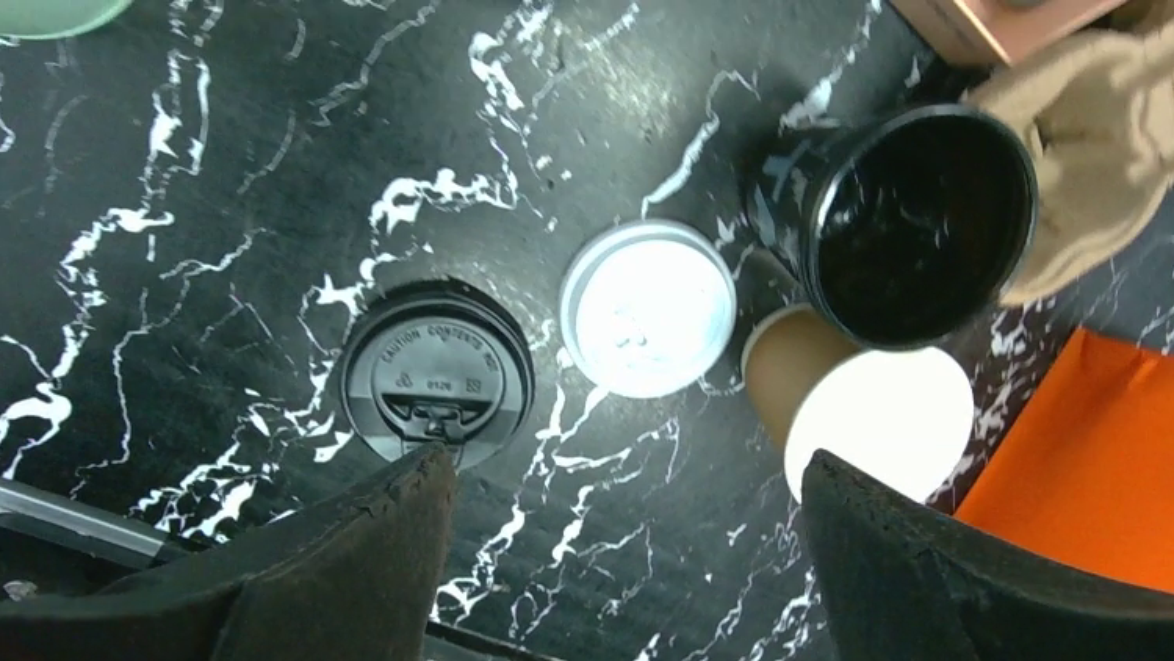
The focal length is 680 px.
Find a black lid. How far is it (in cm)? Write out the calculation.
Location: (439, 361)
Opposite edges: (343, 374), (532, 374)
Span in the image = 532 − 343 = 189 px
Physical span ≈ 8.5 cm
Distance from the camera = focal length × physical span ÷ span in the image = 680 × 8.5 ÷ 189 = 30.6 cm
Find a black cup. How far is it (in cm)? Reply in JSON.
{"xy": [889, 202], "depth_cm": 30.5}
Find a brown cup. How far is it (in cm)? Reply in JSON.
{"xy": [797, 345], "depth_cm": 30.8}
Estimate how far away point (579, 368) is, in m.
0.335
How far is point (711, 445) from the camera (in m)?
0.384
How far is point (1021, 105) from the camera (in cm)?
27.6
